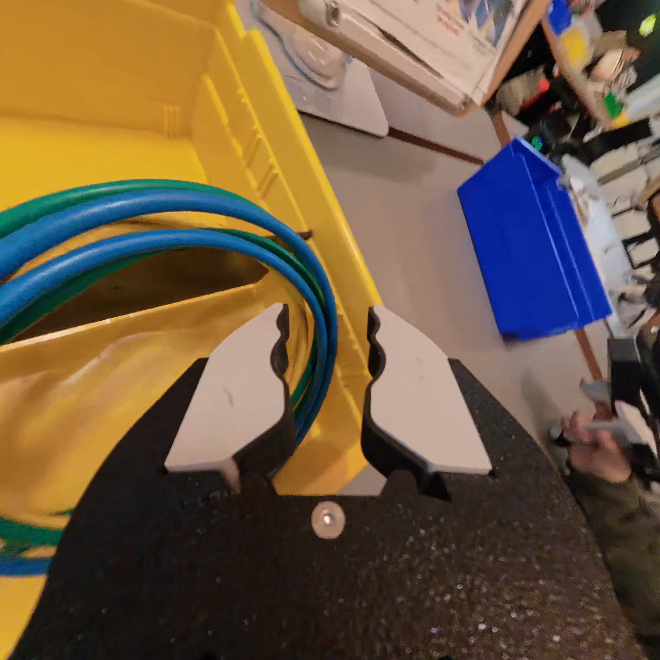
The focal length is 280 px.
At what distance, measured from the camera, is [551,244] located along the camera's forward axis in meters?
0.376

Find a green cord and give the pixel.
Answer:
(107,189)

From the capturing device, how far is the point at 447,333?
1.199 ft

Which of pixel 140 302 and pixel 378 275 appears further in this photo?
pixel 378 275

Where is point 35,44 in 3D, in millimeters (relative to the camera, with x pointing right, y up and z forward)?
(-151, 146, 141)

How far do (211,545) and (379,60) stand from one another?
32.9 centimetres

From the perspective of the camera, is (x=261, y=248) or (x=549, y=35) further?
(x=549, y=35)

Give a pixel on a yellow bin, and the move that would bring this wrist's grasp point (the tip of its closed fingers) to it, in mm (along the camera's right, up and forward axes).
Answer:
(107, 89), offset (-137, 138, 28)

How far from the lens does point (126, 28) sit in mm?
151

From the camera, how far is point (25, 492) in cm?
13.2

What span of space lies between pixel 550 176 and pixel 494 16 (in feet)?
1.180

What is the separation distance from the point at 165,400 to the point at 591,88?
16.895 ft

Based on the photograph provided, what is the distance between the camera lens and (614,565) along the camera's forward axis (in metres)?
0.386

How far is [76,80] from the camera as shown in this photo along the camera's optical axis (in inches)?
6.35

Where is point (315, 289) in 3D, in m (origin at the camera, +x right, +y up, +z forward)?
(-0.008, 0.022, 0.148)

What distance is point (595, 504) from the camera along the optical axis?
15.76 inches

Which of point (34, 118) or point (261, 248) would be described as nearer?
point (261, 248)

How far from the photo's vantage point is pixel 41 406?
14.1 cm

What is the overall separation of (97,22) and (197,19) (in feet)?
0.167
